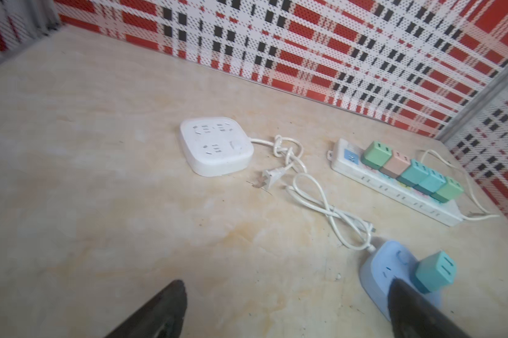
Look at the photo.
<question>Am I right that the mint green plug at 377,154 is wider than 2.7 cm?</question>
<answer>yes</answer>
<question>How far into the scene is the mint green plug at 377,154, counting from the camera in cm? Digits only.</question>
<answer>41</answer>
